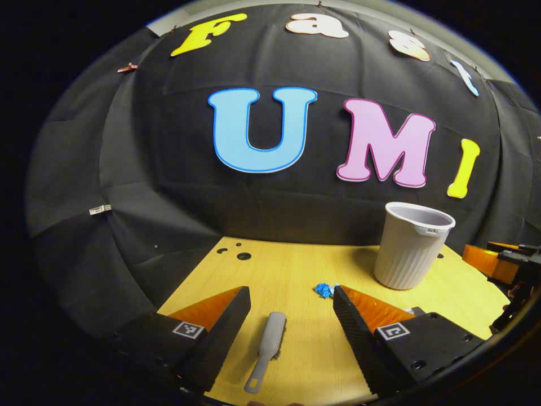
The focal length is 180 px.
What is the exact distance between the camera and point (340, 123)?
0.49m

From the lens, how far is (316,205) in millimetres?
623

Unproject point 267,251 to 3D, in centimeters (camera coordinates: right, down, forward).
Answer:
(-1.6, 22.1, 70.7)

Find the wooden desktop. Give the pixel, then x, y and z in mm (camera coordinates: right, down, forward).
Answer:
(293, 270), at (76, 266, 578)

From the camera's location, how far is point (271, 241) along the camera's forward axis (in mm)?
783

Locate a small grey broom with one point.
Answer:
[268, 348]

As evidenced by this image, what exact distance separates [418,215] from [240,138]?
2.294ft

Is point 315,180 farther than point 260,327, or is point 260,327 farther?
point 315,180

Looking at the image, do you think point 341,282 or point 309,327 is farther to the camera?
point 341,282

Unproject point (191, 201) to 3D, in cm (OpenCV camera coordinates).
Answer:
(-31.9, -1.0, 67.5)

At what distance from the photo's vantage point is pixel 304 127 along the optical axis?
1.677ft

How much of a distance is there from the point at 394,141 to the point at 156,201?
962 mm

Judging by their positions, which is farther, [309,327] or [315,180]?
[315,180]

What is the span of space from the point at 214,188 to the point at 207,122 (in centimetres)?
27.1

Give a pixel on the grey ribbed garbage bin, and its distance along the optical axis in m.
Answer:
(411,245), 0.360 m

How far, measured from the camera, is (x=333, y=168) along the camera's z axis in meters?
0.56

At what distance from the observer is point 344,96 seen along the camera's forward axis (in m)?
0.45

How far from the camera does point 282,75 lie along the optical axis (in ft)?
1.47

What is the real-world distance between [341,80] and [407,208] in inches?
21.93

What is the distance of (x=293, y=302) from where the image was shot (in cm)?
42.2
